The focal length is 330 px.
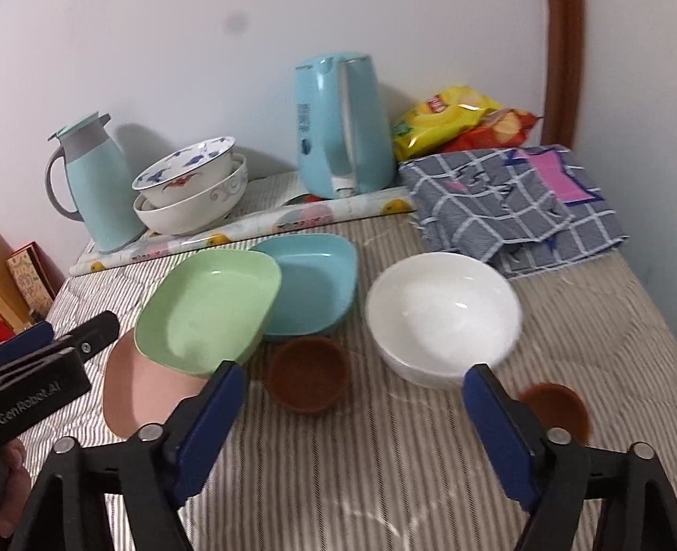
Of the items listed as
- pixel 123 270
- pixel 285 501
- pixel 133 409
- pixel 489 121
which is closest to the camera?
pixel 285 501

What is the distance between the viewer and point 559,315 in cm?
28.6

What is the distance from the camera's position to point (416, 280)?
293 mm

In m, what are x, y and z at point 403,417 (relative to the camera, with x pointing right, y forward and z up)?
(0.052, 0.248, -0.116)

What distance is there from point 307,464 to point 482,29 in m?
0.674

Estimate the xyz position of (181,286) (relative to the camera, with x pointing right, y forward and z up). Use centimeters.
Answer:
(-17.4, 33.6, -1.2)

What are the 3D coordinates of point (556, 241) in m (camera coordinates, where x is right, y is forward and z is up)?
(0.266, 0.340, 0.042)

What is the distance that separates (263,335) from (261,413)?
7.2 cm

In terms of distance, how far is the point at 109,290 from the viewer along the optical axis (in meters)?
0.430

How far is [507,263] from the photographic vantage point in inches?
13.05

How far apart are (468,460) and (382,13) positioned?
60.4cm

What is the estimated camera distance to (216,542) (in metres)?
0.186

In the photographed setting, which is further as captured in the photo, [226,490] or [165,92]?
[165,92]

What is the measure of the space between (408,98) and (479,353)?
0.463 meters

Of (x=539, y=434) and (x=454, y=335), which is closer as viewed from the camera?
(x=539, y=434)

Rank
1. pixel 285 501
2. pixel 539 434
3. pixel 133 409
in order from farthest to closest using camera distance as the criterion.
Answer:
pixel 133 409 > pixel 285 501 > pixel 539 434

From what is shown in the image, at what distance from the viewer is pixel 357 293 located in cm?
34.9

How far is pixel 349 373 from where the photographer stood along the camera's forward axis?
0.256 meters

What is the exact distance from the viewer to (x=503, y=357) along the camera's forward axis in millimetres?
208

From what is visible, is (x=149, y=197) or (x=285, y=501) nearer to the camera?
(x=285, y=501)

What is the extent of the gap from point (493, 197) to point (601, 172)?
320 mm

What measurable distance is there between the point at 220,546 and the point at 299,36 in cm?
65.1

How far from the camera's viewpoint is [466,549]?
0.531 ft
